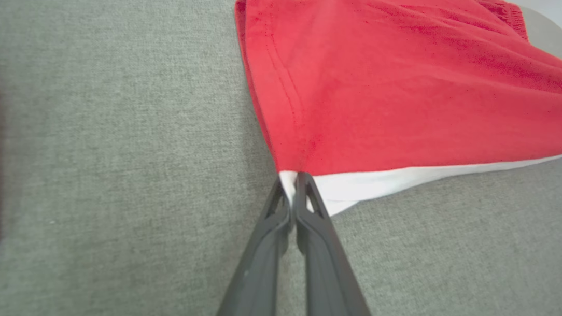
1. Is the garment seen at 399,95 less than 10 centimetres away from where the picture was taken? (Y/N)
N
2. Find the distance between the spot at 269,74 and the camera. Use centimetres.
About 13.8 centimetres
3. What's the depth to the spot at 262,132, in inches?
About 4.9 inches
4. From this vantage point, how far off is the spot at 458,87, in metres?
About 0.168 metres
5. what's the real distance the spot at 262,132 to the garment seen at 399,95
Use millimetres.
About 94 millimetres
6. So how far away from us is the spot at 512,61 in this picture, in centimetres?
About 19.2 centimetres
